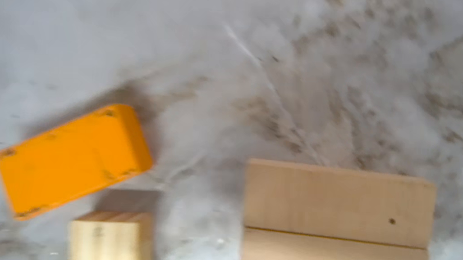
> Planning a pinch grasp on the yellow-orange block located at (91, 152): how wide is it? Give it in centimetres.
3
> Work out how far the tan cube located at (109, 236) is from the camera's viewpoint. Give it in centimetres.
12
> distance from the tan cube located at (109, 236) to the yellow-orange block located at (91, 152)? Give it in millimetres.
33
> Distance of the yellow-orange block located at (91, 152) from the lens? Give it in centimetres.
12
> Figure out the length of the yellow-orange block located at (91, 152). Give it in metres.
0.06
